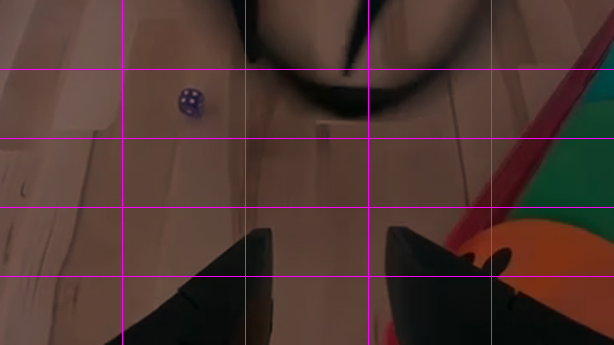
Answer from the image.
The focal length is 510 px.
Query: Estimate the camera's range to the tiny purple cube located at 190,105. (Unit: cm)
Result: 32 cm
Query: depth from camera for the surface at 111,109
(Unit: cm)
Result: 34 cm
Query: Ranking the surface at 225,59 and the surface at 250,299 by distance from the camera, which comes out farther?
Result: the surface at 225,59
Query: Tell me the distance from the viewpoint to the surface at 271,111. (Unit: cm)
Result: 33 cm
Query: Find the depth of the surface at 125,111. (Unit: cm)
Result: 33 cm
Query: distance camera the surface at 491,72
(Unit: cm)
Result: 34 cm
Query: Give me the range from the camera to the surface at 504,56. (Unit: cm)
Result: 34 cm
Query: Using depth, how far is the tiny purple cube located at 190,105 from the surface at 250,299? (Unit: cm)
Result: 27 cm
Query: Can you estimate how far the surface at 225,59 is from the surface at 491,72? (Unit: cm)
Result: 18 cm
